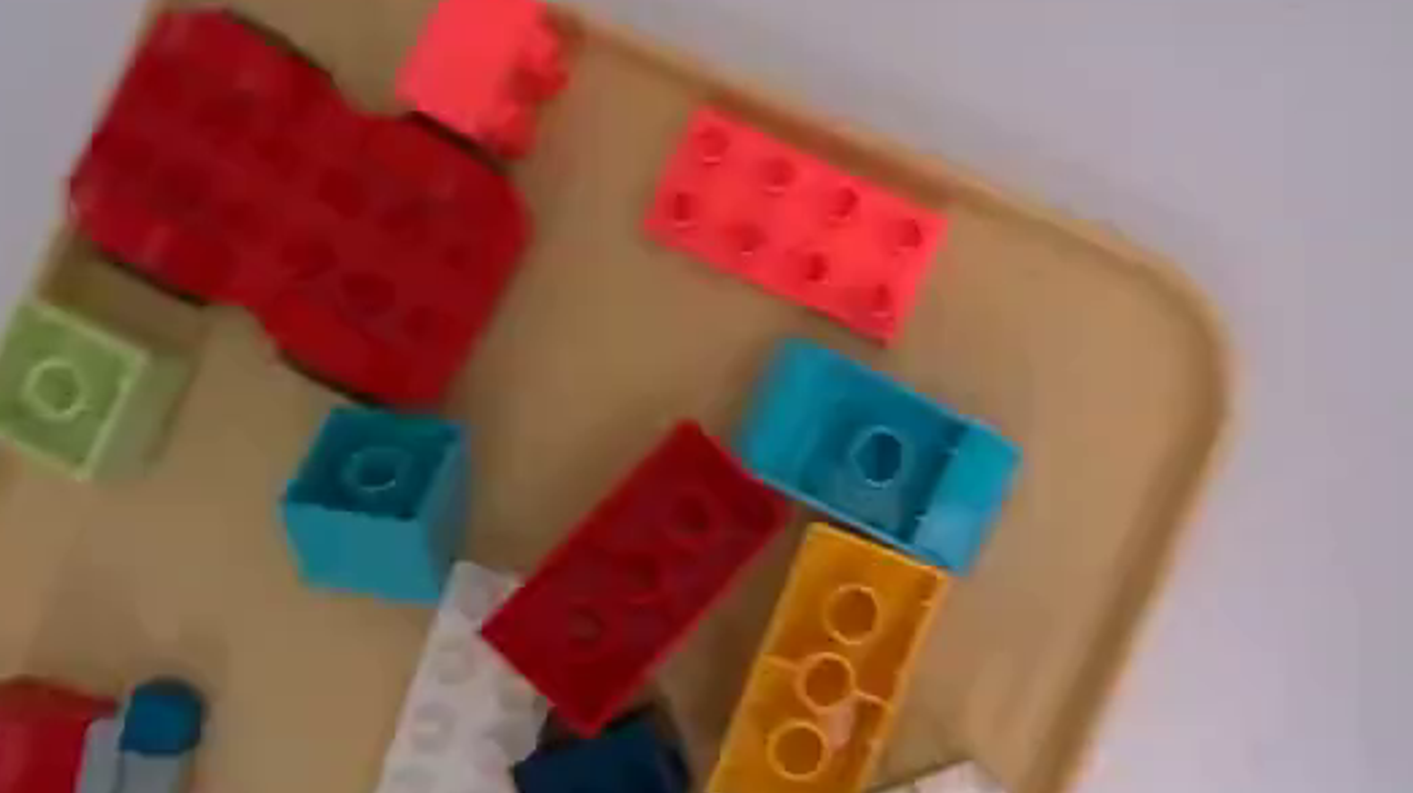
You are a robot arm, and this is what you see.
If the photo is flipped horizontally, on which side of the bright red brick located at (799,220) would the long white brick located at (437,786) appear: left or right?
A) right B) left
Answer:
A
Taking horizontal pixel position as a number rising toward the right, does the bright red brick located at (799,220) score lower than the long white brick located at (437,786)?
A) no B) yes
Answer:
A
